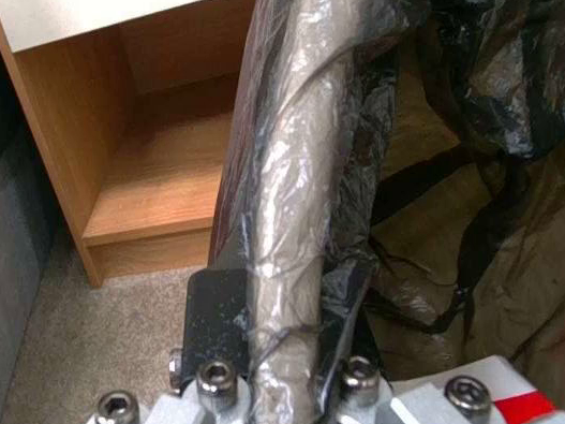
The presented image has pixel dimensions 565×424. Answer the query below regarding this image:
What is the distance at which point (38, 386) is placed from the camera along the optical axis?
1.974 feet

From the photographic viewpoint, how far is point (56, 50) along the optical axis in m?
0.623

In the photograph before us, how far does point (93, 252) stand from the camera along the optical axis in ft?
2.231

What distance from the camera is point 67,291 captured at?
2.286 feet

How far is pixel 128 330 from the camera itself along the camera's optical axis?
2.106 ft

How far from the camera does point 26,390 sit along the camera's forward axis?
60.1 centimetres

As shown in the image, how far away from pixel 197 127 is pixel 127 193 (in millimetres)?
143

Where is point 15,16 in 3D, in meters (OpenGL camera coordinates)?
(-0.287, 0.158, -0.531)

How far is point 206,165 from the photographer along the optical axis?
28.29 inches

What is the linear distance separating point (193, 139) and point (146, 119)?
0.108m

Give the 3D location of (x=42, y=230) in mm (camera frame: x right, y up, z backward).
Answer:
(-348, -20, -721)

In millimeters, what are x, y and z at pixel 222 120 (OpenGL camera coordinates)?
(-93, 104, -790)

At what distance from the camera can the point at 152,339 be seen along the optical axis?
24.67 inches

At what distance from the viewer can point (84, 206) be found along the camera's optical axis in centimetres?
67.4
